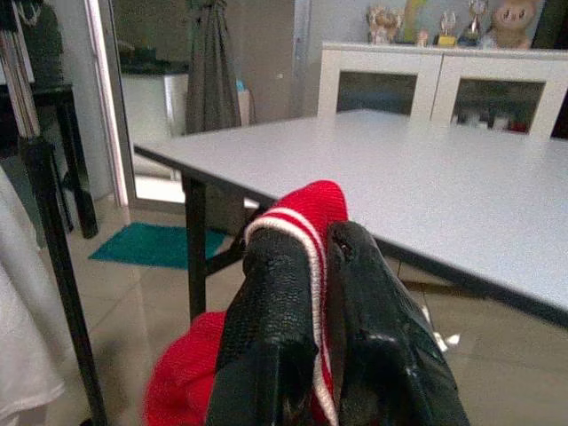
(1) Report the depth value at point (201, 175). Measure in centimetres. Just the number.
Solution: 46.8
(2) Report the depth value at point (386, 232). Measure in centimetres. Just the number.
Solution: 32.3
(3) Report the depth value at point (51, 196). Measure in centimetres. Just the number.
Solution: 46.8
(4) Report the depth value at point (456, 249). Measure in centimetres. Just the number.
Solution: 29.8
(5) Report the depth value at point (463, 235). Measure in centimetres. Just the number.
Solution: 32.6
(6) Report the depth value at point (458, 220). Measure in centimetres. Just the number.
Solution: 35.6
